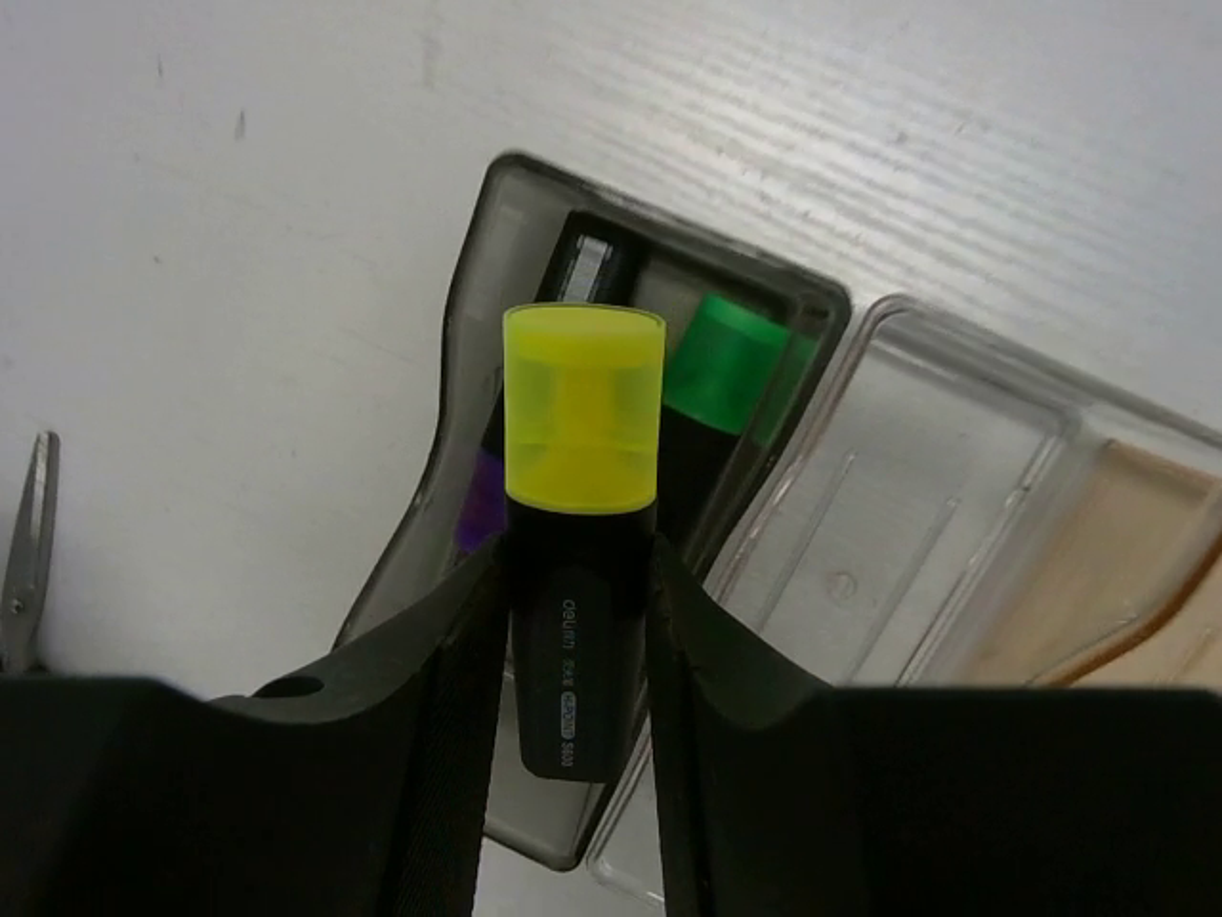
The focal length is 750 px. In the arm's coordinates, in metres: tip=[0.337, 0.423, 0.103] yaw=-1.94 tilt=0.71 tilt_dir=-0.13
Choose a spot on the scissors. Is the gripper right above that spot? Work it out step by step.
Scissors: at (23, 600)
Going straight down, the gripper lands at: (579, 553)
Offset right in the image: about -0.240 m
Offset up in the image: about -0.062 m
Image right, in the arm's axes = (cos(yaw), sin(yaw)) = (cos(-1.94), sin(-1.94)) = (-0.361, -0.933)
Image up, in the arm's axes = (-sin(yaw), cos(yaw)) = (0.933, -0.361)
Move = offset right * image right + offset up * image up = -0.240 * (-0.361, -0.933) + (-0.062) * (0.933, -0.361) = (0.029, 0.246) m
Goal = tip + move = (0.337, 0.423) + (0.029, 0.246) = (0.366, 0.669) m
Length of the move = sqrt(0.029^2 + 0.246^2) = 0.248 m
Lined up (within 0.02 m)? 0.248 >= 0.02, so no
